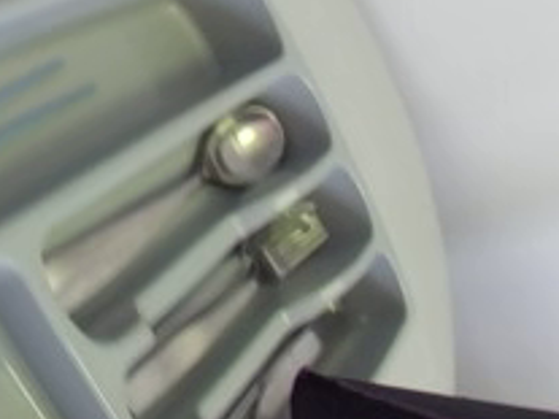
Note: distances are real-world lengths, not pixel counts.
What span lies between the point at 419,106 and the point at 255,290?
412mm

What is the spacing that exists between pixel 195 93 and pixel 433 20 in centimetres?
37.2

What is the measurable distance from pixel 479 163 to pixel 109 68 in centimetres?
49.9

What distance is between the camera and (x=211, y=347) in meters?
0.329

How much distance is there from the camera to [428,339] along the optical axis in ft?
1.890

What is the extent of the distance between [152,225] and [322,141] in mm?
128

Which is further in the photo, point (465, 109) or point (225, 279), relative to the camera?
point (465, 109)

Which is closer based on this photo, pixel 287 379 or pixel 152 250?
pixel 152 250

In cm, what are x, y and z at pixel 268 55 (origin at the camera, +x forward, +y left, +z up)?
(37.1, 0.4, 9.4)

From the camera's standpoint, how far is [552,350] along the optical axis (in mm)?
764

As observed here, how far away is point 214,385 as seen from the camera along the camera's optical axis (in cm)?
30.6

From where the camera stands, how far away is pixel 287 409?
36.5 centimetres

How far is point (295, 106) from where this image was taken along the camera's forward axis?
38.9 centimetres

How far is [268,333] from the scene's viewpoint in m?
0.345

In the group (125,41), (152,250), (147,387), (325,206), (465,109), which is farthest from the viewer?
(465,109)

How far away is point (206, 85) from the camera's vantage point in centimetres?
38.3

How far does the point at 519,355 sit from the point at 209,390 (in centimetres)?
62.7

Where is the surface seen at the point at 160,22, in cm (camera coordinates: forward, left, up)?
(36.9, 7.1, 11.7)

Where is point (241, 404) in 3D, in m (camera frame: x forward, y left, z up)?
(0.337, 0.018, -0.110)

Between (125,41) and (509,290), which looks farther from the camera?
(509,290)

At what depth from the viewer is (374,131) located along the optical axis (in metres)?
0.581

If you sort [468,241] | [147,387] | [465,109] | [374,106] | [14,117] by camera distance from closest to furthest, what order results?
[14,117], [147,387], [374,106], [465,109], [468,241]

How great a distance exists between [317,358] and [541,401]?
574 millimetres
